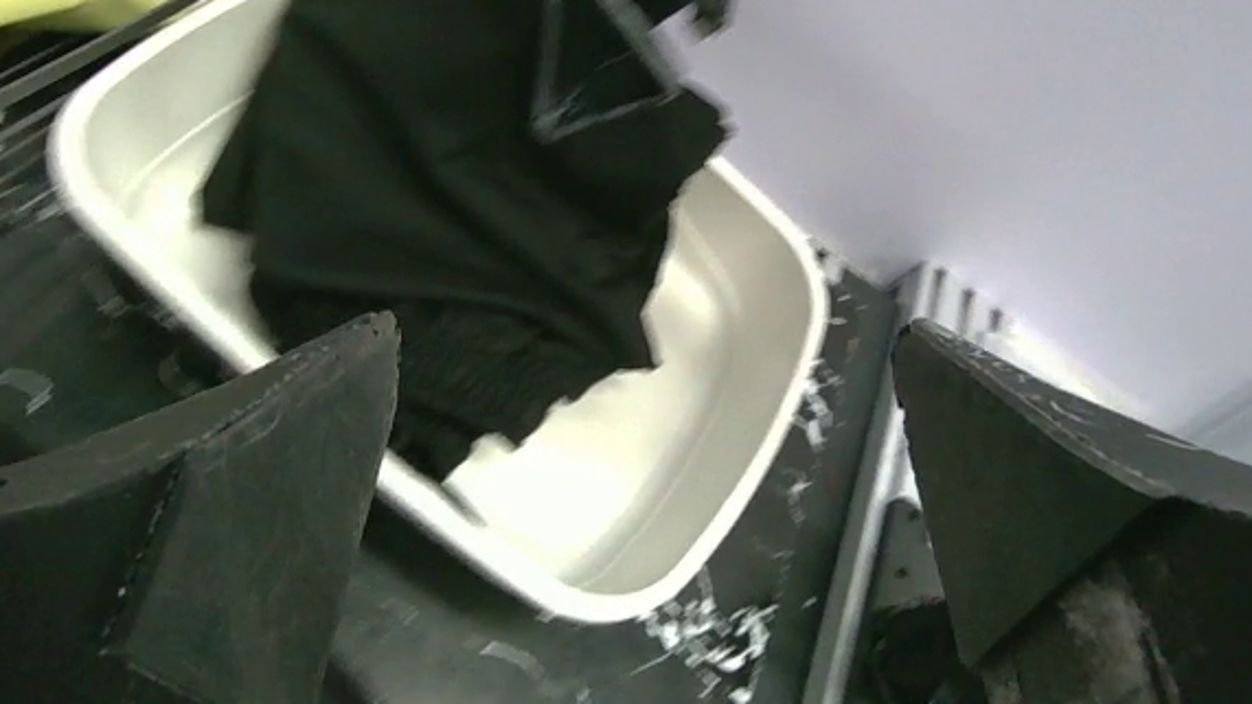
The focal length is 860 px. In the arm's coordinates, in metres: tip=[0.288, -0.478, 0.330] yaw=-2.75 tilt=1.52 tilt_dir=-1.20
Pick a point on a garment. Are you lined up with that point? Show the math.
Garment: pixel (433, 198)
Going straight down, the gripper lands at: (341, 653)
Gap right in the image ≈ -0.011 m, after correcting for the viewing angle (in raw pixels, the point is right of the landing spot)
Gap up in the image ≈ 0.205 m
Image right, in the arm's axes = (cos(yaw), sin(yaw)) = (cos(-2.75), sin(-2.75)) = (-0.924, -0.382)
Image up, in the arm's axes = (-sin(yaw), cos(yaw)) = (0.382, -0.924)
Move = gap right × image right + gap up × image up = -0.011 × (-0.924, -0.382) + 0.205 × (0.382, -0.924) = (0.088, -0.185) m
New position = tip + move = (0.288, -0.478) + (0.088, -0.185) = (0.376, -0.663) m
Length of the move = √(0.088² + (-0.185)²) = 0.205 m
Lined up (within 0.02 m)? 0.205 ≥ 0.02, so no
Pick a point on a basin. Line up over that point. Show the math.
Basin: pixel (761, 352)
Going straight down, the gripper lands at: (341, 653)
Gap right in the image ≈ 0.200 m
Gap up in the image ≈ 0.177 m
Image right, in the arm's axes = (cos(yaw), sin(yaw)) = (cos(-2.75), sin(-2.75)) = (-0.924, -0.382)
Image up, in the arm's axes = (-sin(yaw), cos(yaw)) = (0.382, -0.924)
Move = gap right × image right + gap up × image up = 0.200 × (-0.924, -0.382) + 0.177 × (0.382, -0.924) = (-0.117, -0.240) m
New position = tip + move = (0.288, -0.478) + (-0.117, -0.240) = (0.171, -0.718) m
Length of the move = √((-0.117)² + (-0.240)²) = 0.267 m
Lined up to begin with (within 0.02 m)? 0.267 ≥ 0.02, so no
